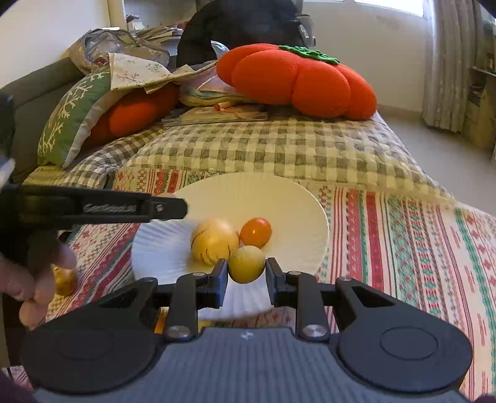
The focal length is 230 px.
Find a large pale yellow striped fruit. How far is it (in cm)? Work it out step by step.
Pixel: (214, 240)
Edges: (191, 250), (235, 231)
Size in pixels = sqrt((235 - 191)**2 + (250 - 231)**2) = 48 px
Actual size ~ 5.1 cm
Depth = focal length * actual size / size in pixels = 230 * 5.1 / 48 = 24.4 cm
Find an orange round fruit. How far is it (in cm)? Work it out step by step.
Pixel: (255, 232)
Edges: (242, 228), (271, 235)
Size in pixels = sqrt((271 - 242)**2 + (235 - 228)**2) = 30 px
Actual size ~ 3.2 cm
Depth = focal length * actual size / size in pixels = 230 * 3.2 / 30 = 24.5 cm
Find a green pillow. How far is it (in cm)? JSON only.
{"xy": [90, 98], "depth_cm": 40.2}
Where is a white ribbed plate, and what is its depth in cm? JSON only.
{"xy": [241, 196], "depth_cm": 30.3}
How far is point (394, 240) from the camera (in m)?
0.24
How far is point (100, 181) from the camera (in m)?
0.37
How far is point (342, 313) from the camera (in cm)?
7.4
